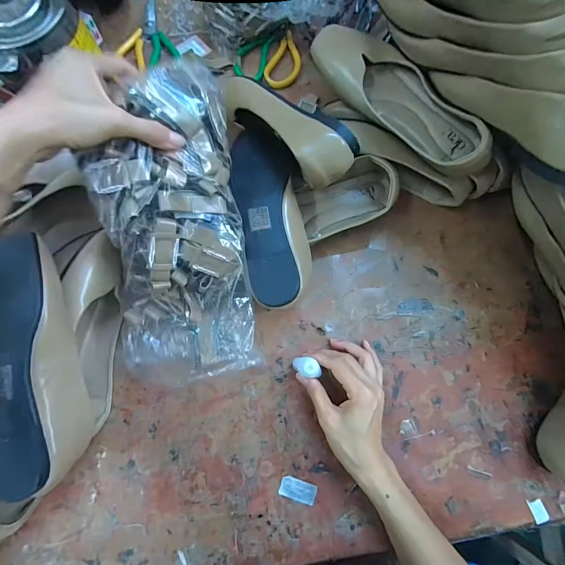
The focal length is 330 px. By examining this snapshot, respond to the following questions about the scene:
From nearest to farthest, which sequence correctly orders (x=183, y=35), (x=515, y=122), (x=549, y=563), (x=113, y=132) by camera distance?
(x=113, y=132) → (x=515, y=122) → (x=183, y=35) → (x=549, y=563)

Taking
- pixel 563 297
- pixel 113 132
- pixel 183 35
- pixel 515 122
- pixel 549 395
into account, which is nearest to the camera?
pixel 113 132

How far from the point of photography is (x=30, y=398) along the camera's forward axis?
0.287 m

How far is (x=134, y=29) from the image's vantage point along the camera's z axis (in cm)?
51.6

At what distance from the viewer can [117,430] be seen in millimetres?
379

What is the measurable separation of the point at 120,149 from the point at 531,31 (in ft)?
1.155

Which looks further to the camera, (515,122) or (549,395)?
(549,395)

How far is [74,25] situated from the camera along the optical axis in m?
0.410

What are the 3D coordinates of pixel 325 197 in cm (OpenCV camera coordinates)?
(5.8, -11.4, 44.3)

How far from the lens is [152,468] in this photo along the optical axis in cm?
37.3

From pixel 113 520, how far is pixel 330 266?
15.04 inches

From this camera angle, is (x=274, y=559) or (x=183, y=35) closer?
(x=274, y=559)

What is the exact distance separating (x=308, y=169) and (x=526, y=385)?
36.6 centimetres

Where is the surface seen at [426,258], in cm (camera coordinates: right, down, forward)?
(19.3, -3.2, 43.8)

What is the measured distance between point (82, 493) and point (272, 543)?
21.7 centimetres

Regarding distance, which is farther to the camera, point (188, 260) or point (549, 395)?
point (549, 395)

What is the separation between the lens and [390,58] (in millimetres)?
381

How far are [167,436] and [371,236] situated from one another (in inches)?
13.97

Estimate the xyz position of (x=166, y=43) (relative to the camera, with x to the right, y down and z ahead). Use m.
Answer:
(-0.181, -0.371, 0.509)

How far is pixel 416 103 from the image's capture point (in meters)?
0.393

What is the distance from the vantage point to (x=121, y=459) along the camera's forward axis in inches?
14.68

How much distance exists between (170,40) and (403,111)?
15.00 inches

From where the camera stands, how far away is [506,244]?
0.446 m
